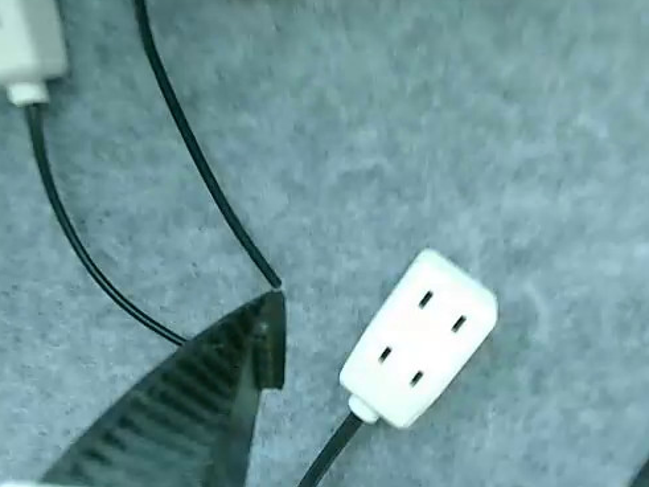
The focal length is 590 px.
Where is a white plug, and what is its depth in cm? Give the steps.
Pixel: (436, 316)
Opposite edges: (374, 318), (454, 375)
Span in pixels = sqrt((454 - 374)^2 + (375 - 318)^2) = 98 px
Physical span ≈ 2.9 cm
Depth = focal length * physical span / span in pixels = 590 * 2.9 / 98 = 17.5 cm
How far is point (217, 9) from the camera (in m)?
0.19
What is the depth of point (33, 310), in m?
0.23
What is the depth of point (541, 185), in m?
0.18
